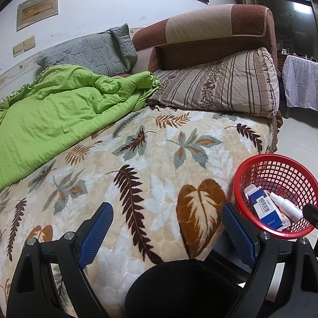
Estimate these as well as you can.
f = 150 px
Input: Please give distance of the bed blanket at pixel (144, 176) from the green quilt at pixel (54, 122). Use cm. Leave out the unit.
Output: 55.4
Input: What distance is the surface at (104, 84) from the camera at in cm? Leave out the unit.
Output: 67.6
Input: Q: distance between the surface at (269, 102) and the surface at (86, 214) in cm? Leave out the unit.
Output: 60.0
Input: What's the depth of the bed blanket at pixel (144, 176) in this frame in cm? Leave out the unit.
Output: 31.7
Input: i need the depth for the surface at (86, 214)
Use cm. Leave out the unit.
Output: 26.2
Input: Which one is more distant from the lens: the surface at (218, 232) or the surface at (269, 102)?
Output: surface at (269, 102)
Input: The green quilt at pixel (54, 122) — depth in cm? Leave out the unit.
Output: 55.7
